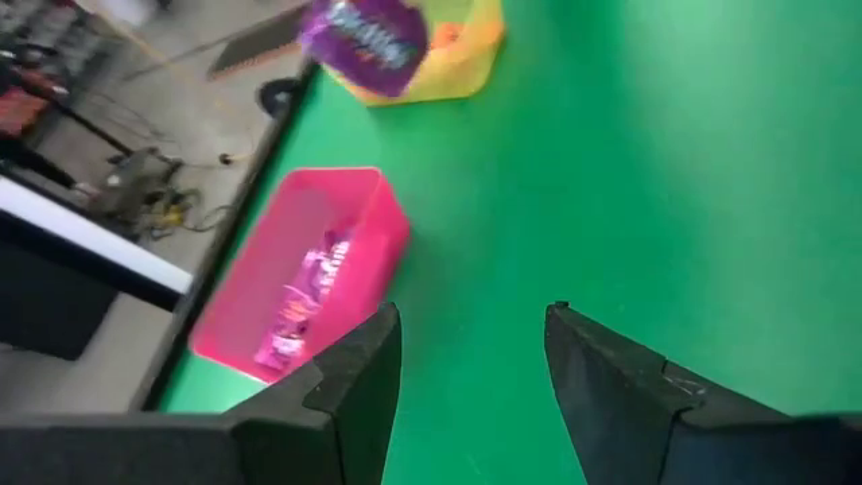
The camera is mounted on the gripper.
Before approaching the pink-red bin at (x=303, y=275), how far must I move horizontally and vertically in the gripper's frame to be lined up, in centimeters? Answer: left 13.7, then down 11.3
